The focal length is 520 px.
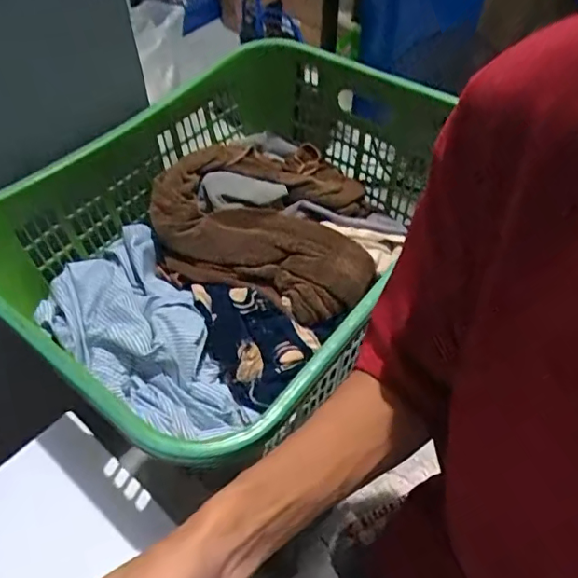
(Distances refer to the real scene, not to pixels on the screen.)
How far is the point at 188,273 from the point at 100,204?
16.5cm

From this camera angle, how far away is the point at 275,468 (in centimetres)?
34.7

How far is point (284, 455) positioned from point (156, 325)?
0.30 m

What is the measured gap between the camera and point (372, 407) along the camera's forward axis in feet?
1.27

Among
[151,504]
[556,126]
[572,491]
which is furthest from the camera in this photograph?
[151,504]

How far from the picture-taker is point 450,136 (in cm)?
26.9

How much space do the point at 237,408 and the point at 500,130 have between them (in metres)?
0.42

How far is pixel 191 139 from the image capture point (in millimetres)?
790

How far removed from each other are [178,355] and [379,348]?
25.7cm

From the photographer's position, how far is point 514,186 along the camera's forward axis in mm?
269

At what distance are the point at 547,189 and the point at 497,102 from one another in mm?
52

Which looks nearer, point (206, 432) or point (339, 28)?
point (206, 432)

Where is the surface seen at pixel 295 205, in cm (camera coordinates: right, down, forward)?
(0.9, -11.8, 73.6)

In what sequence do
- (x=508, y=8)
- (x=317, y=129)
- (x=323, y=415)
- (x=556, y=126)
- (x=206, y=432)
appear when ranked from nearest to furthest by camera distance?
(x=556, y=126) → (x=323, y=415) → (x=206, y=432) → (x=317, y=129) → (x=508, y=8)

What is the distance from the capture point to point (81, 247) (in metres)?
0.71

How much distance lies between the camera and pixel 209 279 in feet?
2.15

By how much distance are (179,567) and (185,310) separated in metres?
0.37

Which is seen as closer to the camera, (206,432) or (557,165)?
(557,165)

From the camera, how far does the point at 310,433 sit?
1.223ft

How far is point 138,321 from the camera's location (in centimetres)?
60.6

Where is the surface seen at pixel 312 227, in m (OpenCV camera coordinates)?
(0.032, -0.083, 0.709)

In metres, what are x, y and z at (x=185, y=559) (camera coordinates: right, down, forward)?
(-0.057, 0.149, 0.285)

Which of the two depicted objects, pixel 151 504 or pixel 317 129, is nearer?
pixel 151 504
